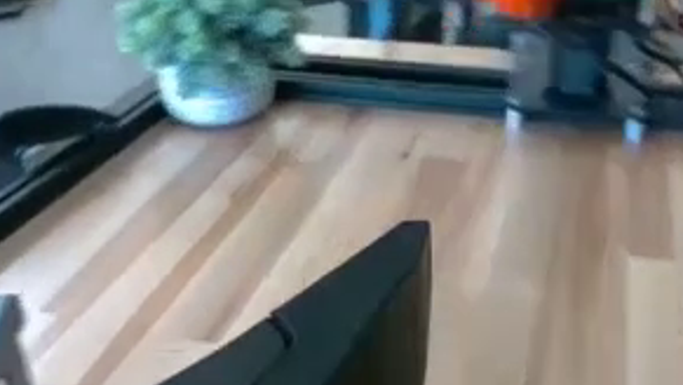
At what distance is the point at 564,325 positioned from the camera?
16.93 inches

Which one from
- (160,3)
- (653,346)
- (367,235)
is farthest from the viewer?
(160,3)

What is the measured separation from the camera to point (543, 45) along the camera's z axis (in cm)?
69.1

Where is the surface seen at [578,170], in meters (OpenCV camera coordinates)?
(0.191, -0.017, 0.590)

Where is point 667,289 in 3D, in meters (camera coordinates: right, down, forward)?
(0.202, 0.062, 0.448)

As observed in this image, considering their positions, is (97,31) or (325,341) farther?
(97,31)

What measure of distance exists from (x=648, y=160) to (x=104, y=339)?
0.419 meters

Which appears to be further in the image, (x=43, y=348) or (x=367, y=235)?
(x=367, y=235)

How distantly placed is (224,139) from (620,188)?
0.335 m

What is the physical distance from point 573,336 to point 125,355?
0.805 ft

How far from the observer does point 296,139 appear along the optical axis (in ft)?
2.198

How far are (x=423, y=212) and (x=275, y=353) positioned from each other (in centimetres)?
48.6

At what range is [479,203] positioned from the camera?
1.828 feet

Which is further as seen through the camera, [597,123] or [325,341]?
[597,123]

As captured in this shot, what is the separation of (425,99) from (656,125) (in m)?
0.212

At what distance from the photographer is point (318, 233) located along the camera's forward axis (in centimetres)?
53.9

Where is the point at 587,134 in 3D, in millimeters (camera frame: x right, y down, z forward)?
(217, -50, 645)

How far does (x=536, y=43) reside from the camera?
70.2cm

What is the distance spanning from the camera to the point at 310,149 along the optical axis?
0.655 metres

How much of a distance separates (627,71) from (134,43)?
1.380 feet

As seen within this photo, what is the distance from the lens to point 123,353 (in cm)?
44.8

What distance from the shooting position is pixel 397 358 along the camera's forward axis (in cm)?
8.5

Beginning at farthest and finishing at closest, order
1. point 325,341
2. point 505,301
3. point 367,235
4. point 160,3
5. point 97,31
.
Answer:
point 97,31, point 160,3, point 367,235, point 505,301, point 325,341
